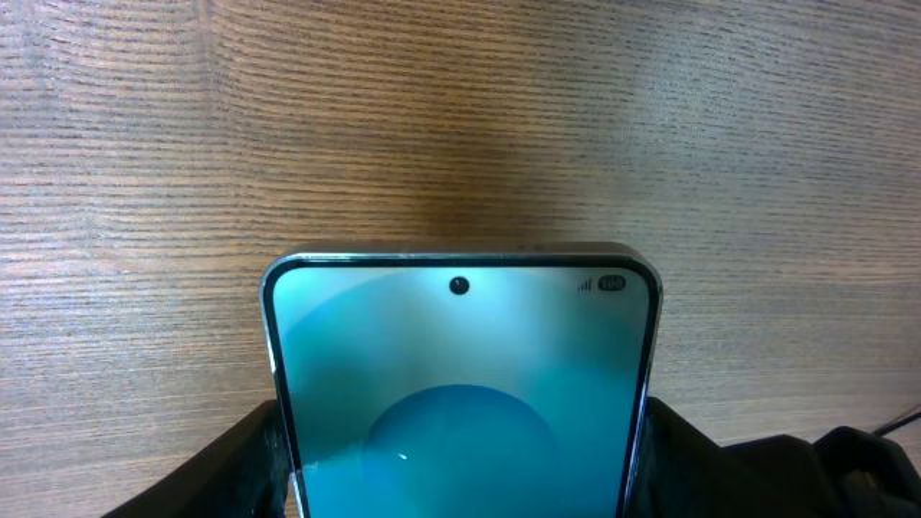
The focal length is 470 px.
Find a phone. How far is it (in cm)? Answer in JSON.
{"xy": [462, 353], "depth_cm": 8.5}
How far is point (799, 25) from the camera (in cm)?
14.8
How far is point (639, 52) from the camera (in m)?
0.141
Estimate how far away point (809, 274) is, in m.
0.218
